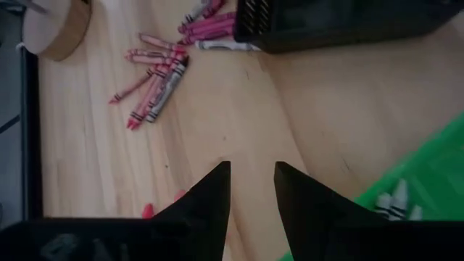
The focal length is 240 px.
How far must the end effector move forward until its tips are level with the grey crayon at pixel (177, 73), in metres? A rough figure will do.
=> Roughly 0.19 m ahead of the tips.
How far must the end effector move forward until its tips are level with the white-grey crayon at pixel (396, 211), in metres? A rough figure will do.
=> Roughly 0.04 m ahead of the tips.
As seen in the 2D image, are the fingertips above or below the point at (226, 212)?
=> The fingertips appear above the point at (226, 212) in the 2D image.
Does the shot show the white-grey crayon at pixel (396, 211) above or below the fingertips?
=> The white-grey crayon at pixel (396, 211) appears below the fingertips in the shot.
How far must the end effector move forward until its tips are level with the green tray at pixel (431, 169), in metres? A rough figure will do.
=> Roughly 0.05 m ahead of the tips.
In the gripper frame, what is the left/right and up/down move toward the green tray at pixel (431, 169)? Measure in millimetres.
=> Shift 129 mm right and 25 mm down.
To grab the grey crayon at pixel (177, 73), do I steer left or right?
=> Left.
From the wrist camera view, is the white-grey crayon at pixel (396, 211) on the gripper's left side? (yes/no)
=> no
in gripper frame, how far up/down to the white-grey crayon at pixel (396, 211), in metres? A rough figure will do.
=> You'd move 0.05 m down.
